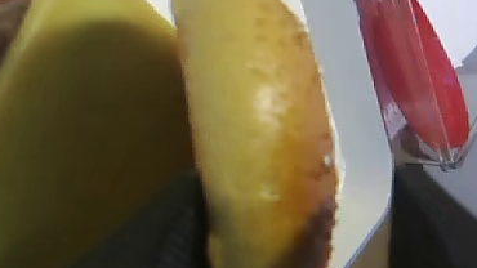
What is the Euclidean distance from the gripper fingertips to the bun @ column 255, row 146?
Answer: Around 26 millimetres, I'd say.
